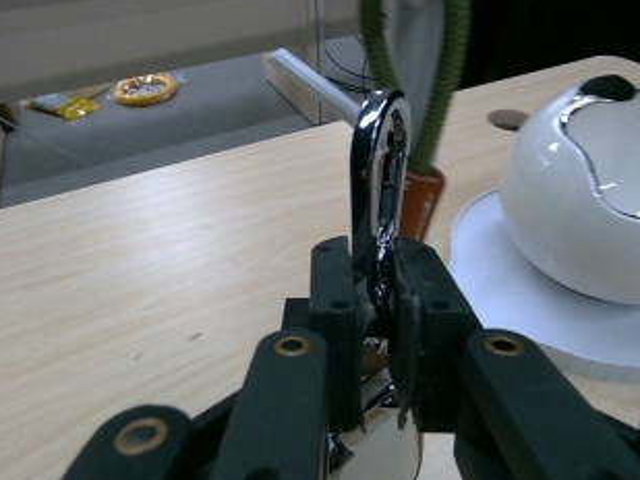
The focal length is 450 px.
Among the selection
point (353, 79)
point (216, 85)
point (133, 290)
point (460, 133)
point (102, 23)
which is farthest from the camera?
point (216, 85)

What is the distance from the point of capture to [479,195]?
33.6 centimetres

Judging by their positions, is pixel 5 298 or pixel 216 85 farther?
pixel 216 85

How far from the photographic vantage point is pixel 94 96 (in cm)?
208.1

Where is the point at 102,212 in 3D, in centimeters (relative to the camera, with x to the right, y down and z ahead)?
(-17.4, -2.2, 36.5)

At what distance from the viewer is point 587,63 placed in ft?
1.941

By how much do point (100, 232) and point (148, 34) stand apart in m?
1.238

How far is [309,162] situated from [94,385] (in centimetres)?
25.1

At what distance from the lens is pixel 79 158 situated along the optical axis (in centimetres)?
167.0

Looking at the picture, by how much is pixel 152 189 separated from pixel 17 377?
0.184m

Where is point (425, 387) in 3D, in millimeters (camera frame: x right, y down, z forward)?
(18, 25, 74)

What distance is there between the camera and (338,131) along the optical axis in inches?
17.96

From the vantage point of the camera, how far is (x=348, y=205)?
1.181 ft

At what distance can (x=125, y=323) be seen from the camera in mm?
275

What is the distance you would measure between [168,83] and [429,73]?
7.281ft

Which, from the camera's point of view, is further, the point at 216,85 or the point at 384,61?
the point at 216,85

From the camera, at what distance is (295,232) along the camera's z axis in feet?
1.102

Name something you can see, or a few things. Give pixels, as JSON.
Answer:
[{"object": "silver carabiner", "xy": [382, 168]}]
